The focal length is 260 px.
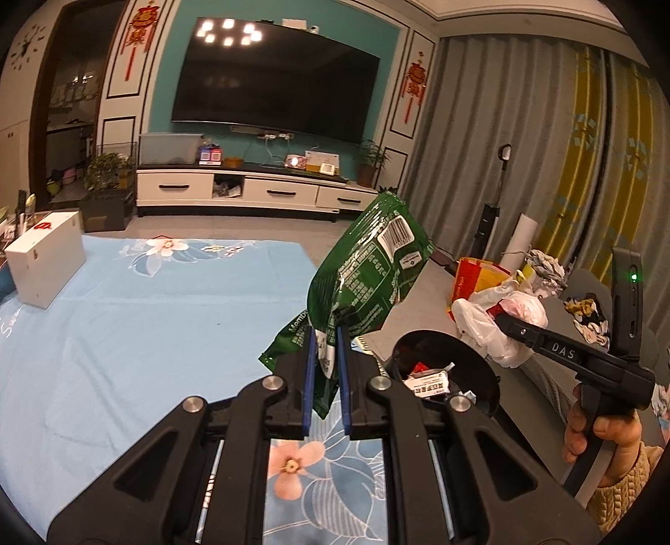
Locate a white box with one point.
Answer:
[43,258]

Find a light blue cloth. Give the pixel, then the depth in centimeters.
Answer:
(147,318), 33.9 centimeters

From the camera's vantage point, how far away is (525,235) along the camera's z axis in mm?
1369

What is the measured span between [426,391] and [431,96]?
9.460ft

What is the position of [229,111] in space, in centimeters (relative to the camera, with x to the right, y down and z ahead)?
(-74.9, -124.5, 165.5)

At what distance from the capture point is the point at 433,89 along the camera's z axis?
2088 mm

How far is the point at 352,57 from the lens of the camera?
171.5 cm

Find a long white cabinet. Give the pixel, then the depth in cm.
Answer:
[251, 190], 184.6 cm

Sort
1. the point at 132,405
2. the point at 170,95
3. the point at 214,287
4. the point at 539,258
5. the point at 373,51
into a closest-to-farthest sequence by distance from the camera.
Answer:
1. the point at 132,405
2. the point at 214,287
3. the point at 539,258
4. the point at 170,95
5. the point at 373,51

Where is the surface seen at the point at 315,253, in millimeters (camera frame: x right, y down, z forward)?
(-59, -103, 1657)

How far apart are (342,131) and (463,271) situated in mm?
1619

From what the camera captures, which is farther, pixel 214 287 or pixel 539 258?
pixel 539 258

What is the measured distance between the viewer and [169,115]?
1.50 metres

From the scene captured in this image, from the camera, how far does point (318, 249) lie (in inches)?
68.06

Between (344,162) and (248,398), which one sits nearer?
(248,398)

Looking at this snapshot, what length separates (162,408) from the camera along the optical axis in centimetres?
22.9

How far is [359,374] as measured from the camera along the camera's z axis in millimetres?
79

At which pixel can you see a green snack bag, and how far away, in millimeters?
(368, 276), 118 millimeters

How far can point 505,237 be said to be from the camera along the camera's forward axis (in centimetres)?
170.0

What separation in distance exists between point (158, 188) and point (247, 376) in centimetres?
178.9

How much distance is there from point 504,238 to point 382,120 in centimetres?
158.9
